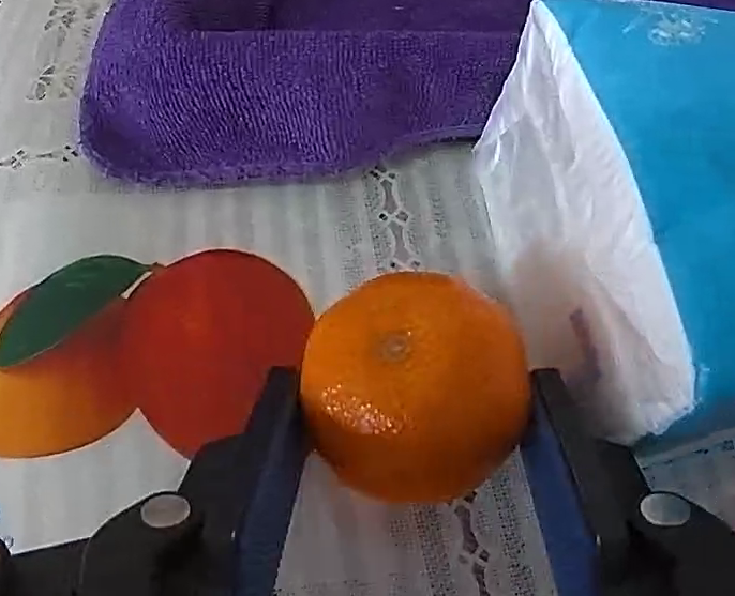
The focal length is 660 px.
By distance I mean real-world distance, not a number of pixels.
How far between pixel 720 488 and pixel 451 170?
10.1 centimetres

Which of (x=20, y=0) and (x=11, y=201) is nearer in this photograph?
(x=11, y=201)

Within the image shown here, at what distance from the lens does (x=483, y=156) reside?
0.509ft

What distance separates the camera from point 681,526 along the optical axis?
72 mm

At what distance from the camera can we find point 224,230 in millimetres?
150

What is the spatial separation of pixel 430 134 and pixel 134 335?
0.269 ft

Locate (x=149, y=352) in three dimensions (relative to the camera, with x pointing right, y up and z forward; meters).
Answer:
(-0.046, -0.012, 0.134)

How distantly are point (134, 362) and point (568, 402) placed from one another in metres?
0.086

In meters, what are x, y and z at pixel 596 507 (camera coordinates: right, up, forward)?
(0.028, -0.027, 0.078)

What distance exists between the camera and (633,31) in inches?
4.21

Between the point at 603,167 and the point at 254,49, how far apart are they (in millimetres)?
75

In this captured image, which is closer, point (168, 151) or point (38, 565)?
point (38, 565)

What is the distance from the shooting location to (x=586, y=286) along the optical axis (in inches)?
4.27

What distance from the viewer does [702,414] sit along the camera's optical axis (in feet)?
0.274

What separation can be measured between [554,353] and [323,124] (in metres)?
0.069

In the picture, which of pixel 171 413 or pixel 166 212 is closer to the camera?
pixel 171 413

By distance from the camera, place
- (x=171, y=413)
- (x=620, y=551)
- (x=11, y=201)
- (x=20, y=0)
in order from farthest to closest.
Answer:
(x=20, y=0) → (x=11, y=201) → (x=171, y=413) → (x=620, y=551)

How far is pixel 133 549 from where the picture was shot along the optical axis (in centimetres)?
7.2

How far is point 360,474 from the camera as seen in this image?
0.344 ft

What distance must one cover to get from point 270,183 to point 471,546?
9.5 cm

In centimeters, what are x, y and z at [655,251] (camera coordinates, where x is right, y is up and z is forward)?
(4.1, 0.6, 8.8)

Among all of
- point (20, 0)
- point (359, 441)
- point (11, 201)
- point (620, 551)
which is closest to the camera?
point (620, 551)

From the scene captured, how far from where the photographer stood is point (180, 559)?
2.95 inches
